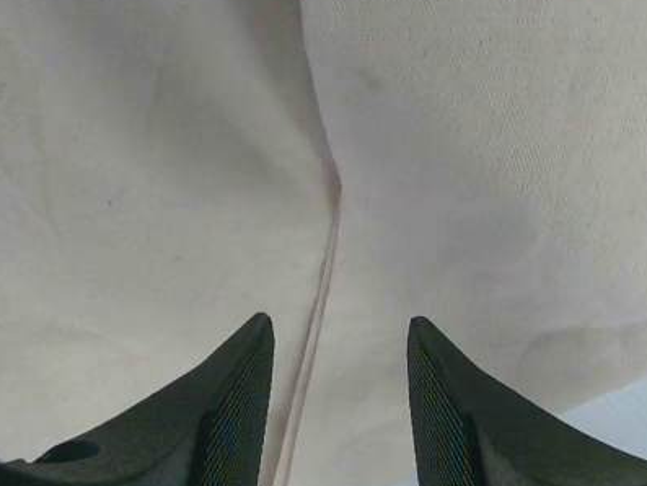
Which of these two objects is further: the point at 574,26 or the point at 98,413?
the point at 98,413

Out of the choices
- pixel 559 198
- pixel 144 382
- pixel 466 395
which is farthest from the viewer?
pixel 144 382

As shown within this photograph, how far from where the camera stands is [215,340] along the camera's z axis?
0.730 ft

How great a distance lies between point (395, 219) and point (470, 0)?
68 mm

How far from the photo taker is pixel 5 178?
17.9cm

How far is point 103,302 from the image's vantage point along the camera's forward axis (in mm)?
208

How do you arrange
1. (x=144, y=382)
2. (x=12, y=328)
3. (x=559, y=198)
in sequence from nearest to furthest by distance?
(x=559, y=198) → (x=12, y=328) → (x=144, y=382)

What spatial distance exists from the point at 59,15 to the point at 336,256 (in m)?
0.103

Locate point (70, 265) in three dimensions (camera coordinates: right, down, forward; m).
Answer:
(-0.078, 0.007, 0.198)

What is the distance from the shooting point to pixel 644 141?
182mm

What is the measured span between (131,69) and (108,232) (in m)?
0.053

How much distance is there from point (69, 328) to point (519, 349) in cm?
16.0

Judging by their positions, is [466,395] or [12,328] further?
[12,328]

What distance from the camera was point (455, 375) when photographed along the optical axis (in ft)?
0.337

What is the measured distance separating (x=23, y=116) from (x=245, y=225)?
67 millimetres

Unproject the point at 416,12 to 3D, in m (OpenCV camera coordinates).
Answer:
(0.023, -0.057, 0.157)

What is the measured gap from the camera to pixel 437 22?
15.9 cm

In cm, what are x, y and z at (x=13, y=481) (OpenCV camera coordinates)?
(-1.9, 1.5, 4.0)

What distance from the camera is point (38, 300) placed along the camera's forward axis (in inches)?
8.11

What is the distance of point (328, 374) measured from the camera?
0.238m

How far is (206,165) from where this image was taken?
0.181 metres

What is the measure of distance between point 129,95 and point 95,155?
21 mm

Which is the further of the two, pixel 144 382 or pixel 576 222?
pixel 144 382
